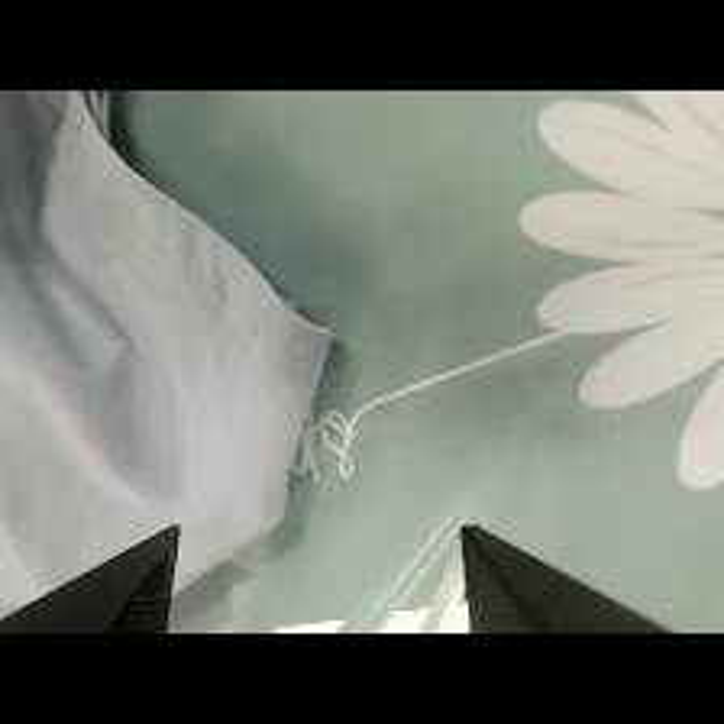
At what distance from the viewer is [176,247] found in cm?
23.1

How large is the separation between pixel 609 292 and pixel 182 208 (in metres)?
0.125

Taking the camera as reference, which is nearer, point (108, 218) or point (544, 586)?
point (544, 586)

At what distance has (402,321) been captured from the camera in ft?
0.655

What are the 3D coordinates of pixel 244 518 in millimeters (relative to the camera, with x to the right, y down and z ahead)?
(-25, 41, 263)

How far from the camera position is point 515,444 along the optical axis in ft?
0.644

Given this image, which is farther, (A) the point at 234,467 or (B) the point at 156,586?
(A) the point at 234,467

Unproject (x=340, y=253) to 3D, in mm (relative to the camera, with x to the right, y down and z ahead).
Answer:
(7, -41, 202)

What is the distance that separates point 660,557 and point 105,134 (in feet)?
0.654

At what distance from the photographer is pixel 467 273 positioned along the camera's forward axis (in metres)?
0.184

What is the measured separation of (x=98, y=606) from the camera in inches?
5.58

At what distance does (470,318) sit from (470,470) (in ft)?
0.146

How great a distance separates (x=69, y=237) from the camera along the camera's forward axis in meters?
0.257

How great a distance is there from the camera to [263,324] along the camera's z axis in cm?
22.3

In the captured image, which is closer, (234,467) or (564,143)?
(564,143)

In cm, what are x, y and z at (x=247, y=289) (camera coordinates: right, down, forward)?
(-2.0, -3.4, 22.2)

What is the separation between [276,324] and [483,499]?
7.8cm

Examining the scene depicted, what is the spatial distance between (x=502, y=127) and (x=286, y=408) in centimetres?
10.5

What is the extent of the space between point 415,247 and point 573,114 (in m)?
0.048

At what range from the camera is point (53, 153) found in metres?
0.243

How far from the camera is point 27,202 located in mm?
255
